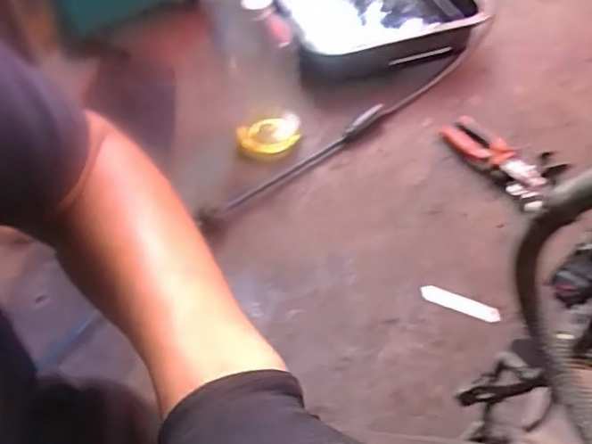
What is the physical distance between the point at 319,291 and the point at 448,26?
0.61 m

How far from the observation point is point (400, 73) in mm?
1250

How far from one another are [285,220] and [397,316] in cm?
25.2

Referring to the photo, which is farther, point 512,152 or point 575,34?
point 575,34

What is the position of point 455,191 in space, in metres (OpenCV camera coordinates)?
(0.261, -0.050, 1.005)

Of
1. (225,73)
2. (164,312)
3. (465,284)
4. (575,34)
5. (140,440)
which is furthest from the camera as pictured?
(575,34)

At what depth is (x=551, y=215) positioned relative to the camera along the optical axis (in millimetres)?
258

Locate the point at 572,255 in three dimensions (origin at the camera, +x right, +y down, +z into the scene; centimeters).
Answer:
(22.5, 2.7, 49.9)

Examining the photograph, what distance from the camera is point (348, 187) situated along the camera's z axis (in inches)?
40.67

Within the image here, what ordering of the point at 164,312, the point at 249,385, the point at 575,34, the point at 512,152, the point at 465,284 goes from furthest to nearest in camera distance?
the point at 575,34 > the point at 512,152 > the point at 465,284 > the point at 164,312 > the point at 249,385

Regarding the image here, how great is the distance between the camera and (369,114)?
1103 millimetres

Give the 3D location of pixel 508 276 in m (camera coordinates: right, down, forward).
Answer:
(0.312, 0.081, 0.900)

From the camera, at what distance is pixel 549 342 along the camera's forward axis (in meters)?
0.29

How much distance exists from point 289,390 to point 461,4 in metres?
1.14

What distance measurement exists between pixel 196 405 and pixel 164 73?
975 millimetres

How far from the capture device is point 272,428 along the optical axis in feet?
0.77

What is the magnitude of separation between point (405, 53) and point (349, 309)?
19.92 inches

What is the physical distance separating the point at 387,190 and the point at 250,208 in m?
0.23

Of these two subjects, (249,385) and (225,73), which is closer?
(249,385)

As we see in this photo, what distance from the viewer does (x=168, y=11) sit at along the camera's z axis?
3.583 feet

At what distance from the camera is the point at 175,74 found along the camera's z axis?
1130mm

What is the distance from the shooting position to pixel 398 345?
84.5cm

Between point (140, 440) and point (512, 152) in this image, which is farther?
point (512, 152)
